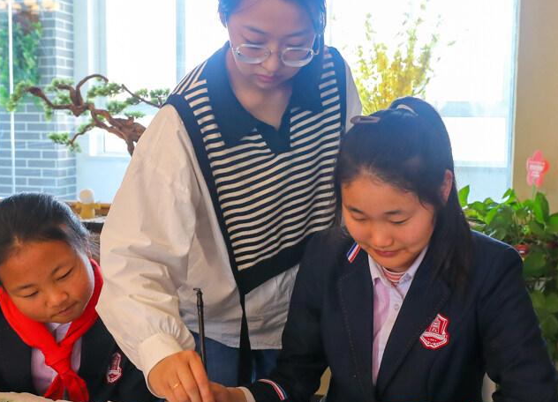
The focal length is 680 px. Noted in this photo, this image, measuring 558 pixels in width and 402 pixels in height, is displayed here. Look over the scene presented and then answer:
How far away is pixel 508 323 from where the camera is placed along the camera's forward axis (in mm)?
1017

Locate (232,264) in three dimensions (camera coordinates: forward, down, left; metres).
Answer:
(1.25, 0.12, 0.09)

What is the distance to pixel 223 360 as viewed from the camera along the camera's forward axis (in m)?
1.32

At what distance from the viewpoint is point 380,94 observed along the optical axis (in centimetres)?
275

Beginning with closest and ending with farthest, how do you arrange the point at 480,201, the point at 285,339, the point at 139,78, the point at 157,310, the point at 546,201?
the point at 157,310, the point at 285,339, the point at 546,201, the point at 480,201, the point at 139,78

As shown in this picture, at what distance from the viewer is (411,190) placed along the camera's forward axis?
1022 millimetres

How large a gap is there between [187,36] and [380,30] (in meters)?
0.93

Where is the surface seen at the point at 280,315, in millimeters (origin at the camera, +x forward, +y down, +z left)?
(1325, 221, -2)

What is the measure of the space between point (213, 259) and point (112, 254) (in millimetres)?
246

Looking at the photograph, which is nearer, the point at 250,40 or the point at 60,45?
the point at 250,40

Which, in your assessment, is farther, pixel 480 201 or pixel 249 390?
pixel 480 201

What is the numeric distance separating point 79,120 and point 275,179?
8.26 ft

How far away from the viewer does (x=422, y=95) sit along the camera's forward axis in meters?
2.92

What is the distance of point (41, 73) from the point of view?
3.51 m

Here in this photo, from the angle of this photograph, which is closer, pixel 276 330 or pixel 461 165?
pixel 276 330

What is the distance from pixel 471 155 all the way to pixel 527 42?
581 mm

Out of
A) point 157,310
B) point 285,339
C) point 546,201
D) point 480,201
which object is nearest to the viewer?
point 157,310

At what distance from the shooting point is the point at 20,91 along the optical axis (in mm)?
2935

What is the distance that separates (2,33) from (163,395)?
325 centimetres

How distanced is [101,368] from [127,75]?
2475 millimetres

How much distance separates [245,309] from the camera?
1285mm

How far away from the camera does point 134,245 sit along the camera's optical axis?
1050 mm

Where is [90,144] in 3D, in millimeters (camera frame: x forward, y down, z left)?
(3422, -291, 961)
